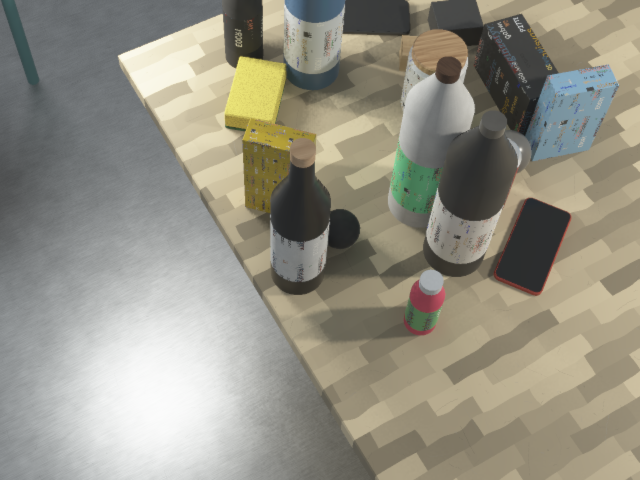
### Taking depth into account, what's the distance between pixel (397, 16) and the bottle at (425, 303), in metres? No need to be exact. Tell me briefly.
That's roughly 0.6 m.

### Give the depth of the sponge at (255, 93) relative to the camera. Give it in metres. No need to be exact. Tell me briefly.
It's about 1.5 m away.

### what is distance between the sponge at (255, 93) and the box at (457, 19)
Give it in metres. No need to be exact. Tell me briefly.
About 0.3 m.

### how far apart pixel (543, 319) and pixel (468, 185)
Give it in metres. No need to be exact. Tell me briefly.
Somewhere around 0.3 m.

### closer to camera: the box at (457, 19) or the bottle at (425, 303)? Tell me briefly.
The bottle, by the look of it.

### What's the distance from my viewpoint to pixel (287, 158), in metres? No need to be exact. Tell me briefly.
1.4 m, roughly.

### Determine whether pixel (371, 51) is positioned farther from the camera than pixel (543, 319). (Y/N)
Y

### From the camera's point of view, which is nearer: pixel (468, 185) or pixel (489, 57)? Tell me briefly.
Pretty sure it's pixel (468, 185).

